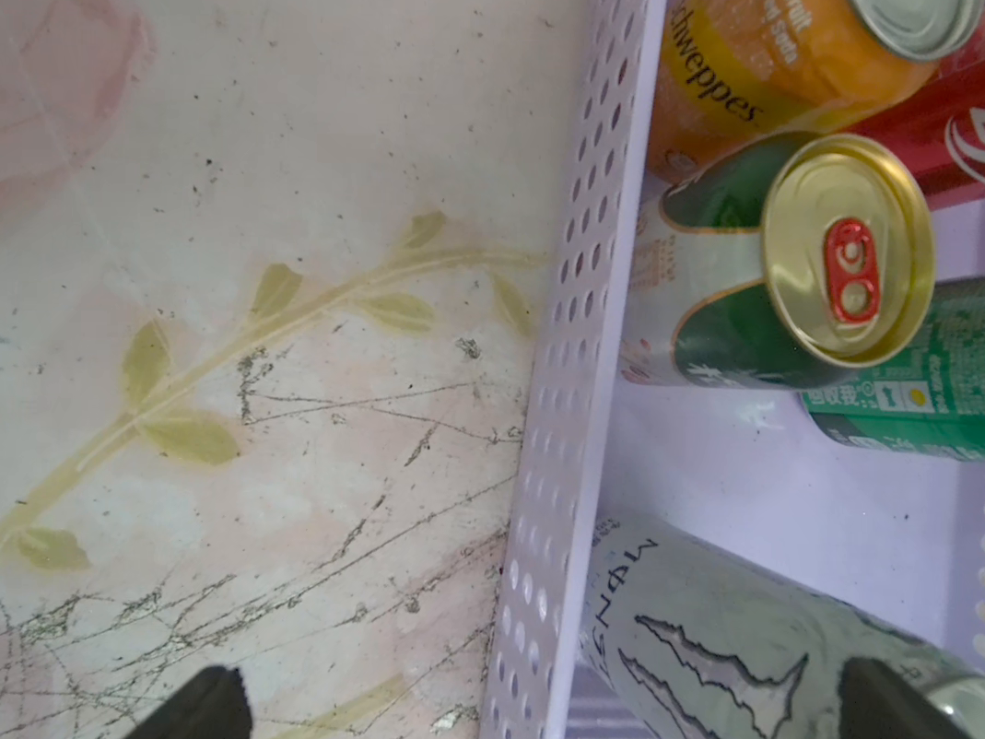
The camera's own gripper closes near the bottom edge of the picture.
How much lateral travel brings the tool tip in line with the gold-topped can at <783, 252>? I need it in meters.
Right by 0.059 meters.

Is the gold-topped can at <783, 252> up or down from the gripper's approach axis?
Up.

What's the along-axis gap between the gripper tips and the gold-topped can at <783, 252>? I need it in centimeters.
About 8.1 centimeters.

